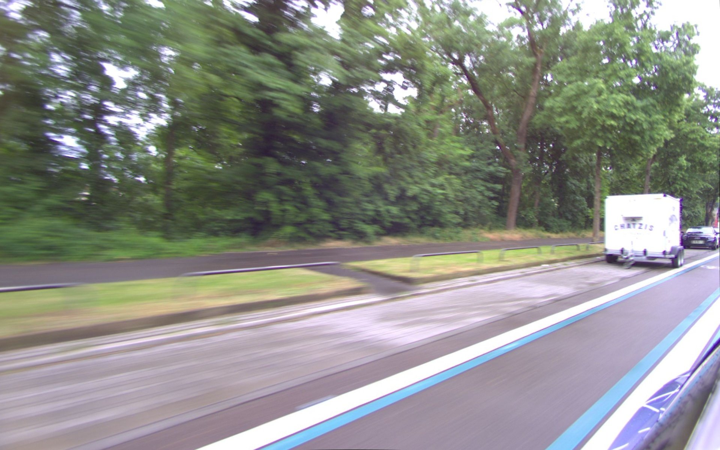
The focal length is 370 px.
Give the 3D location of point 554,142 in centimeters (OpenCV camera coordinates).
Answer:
(1568, -589, 2922)

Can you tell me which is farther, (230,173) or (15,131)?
(15,131)

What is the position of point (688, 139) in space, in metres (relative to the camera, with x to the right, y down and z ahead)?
(22.83, -5.37, 25.50)

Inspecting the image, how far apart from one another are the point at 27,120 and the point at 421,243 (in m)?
17.4

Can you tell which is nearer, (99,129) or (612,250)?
(612,250)

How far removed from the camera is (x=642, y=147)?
62.4 feet

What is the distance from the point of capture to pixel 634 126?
17707 mm

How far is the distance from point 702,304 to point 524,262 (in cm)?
489

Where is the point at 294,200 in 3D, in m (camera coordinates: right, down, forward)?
(-2.16, -0.71, 13.22)

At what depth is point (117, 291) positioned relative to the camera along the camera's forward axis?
5912mm

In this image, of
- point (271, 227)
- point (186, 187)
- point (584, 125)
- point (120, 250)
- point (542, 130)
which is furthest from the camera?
point (542, 130)

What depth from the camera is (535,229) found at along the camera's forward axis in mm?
26227

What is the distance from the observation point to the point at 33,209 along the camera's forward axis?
47.6ft

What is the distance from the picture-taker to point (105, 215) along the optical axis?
20154 mm

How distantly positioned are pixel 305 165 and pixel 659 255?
13018 mm

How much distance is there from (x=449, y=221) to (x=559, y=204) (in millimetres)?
13769

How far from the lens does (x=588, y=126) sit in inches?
834

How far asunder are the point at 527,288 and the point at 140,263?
30.3ft

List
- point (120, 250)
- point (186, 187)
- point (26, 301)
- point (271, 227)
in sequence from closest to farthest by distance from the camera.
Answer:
1. point (26, 301)
2. point (120, 250)
3. point (271, 227)
4. point (186, 187)

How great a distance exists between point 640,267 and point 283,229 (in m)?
12.3

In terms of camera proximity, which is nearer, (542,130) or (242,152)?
(242,152)

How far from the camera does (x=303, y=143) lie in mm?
14844

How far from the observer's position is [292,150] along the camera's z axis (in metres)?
14.4
